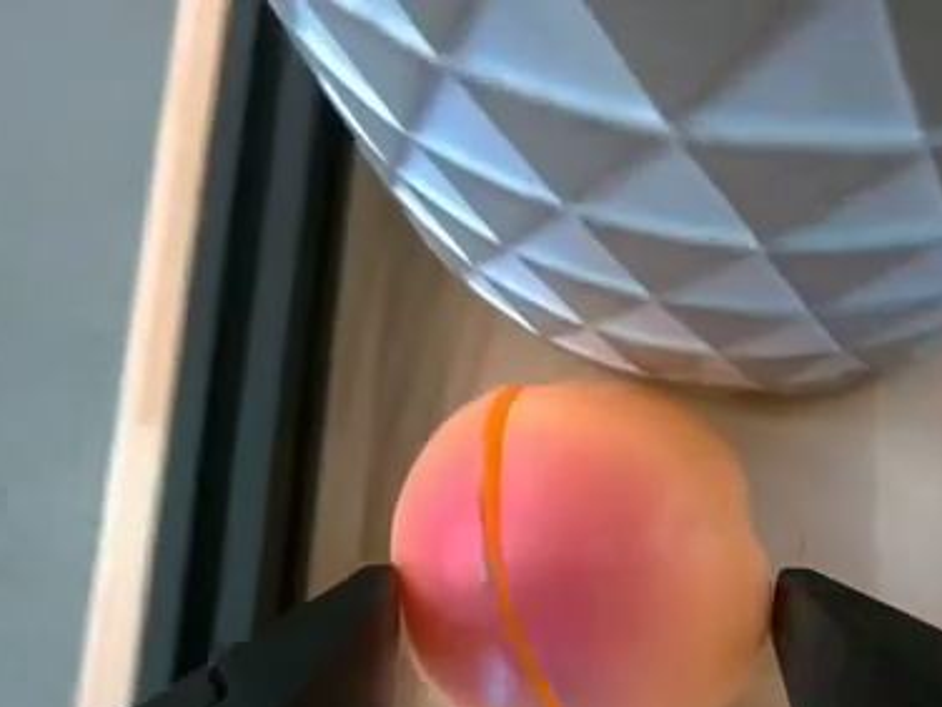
If the two vertical halves of the frame changed places, would the part of the white faceted plant pot located at (810,176) be found to the left of the centre line?

Yes.

What sign is the white faceted plant pot located at (810,176)'s horizontal offset from centre if leftward counts as positive, positive or negative?

Negative.

